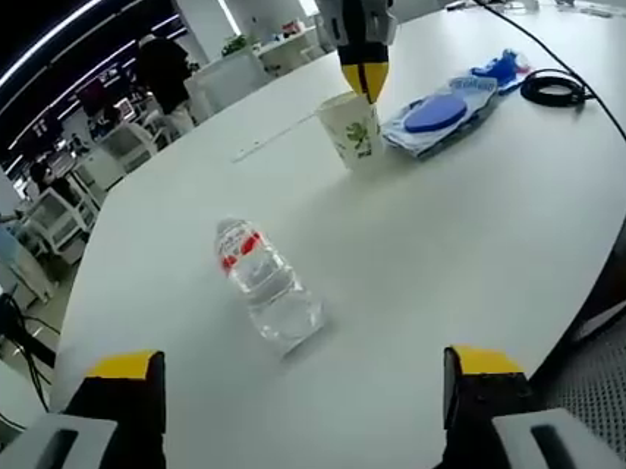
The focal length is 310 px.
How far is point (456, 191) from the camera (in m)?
0.280
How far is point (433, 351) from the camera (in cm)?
17.9
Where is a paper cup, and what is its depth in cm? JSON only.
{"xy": [354, 129], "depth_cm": 32.2}
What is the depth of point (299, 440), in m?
0.166
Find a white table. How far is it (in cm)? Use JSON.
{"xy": [442, 235], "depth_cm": 25.0}
